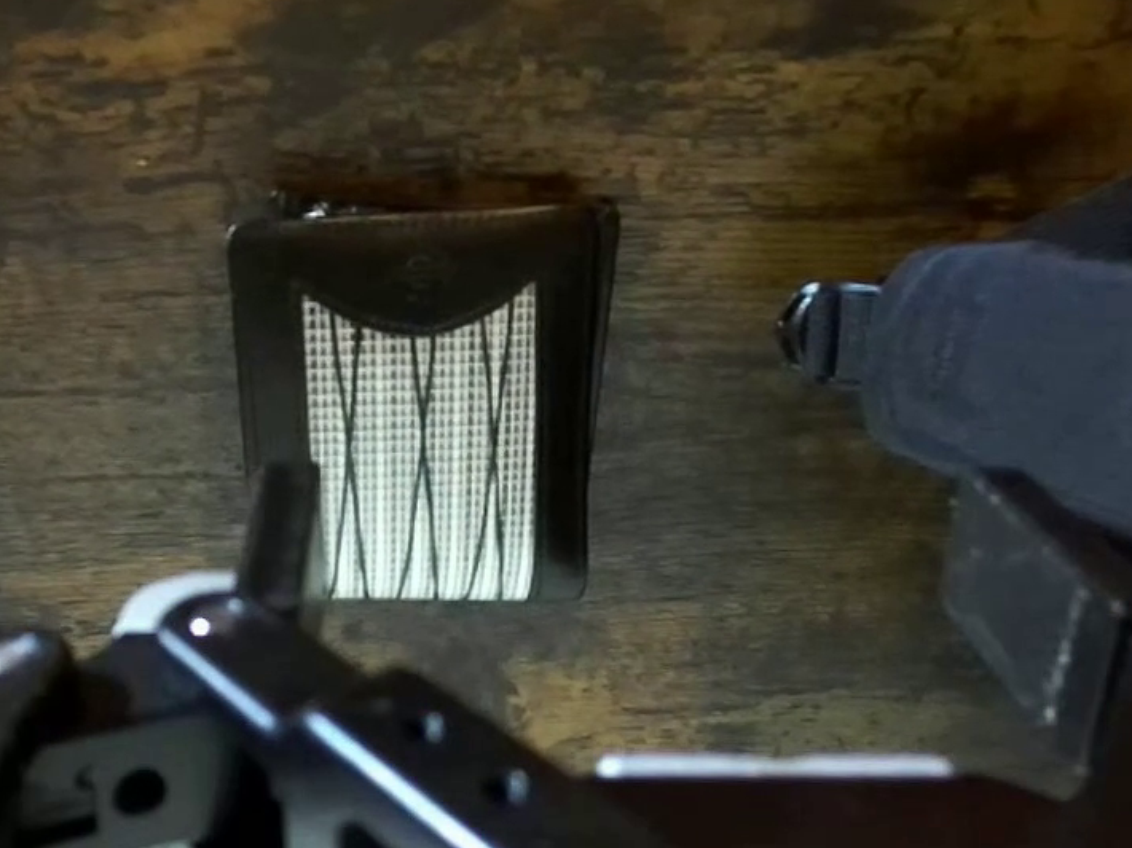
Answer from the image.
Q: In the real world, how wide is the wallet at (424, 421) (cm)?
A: around 9.3 centimeters
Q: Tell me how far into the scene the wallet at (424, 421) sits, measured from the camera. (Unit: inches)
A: around 11.8 inches
